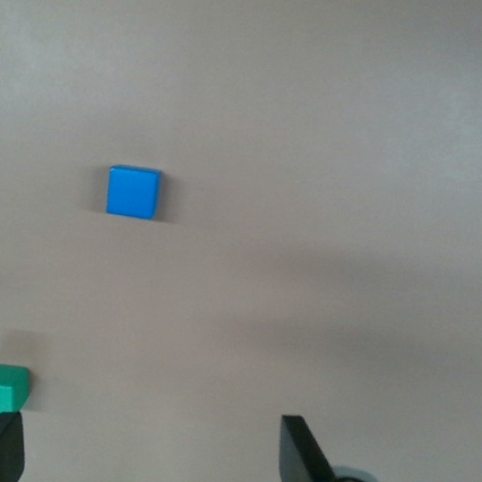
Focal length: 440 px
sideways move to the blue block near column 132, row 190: Left: 4.2 cm.
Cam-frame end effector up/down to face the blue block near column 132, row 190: Up.
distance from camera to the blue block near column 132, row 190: 47.4 cm.
